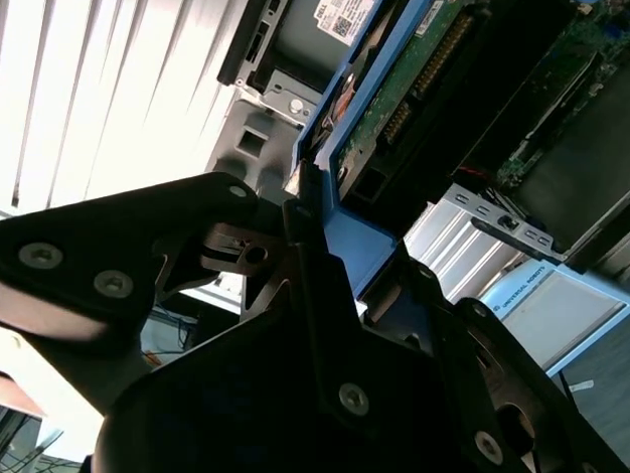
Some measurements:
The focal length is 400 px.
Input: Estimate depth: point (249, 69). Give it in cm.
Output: 27.3
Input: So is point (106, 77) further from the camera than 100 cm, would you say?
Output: no
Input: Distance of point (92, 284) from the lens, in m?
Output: 0.068
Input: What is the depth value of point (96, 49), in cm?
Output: 41.3
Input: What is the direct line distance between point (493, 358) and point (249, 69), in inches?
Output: 9.5
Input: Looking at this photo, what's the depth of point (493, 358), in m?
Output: 0.106
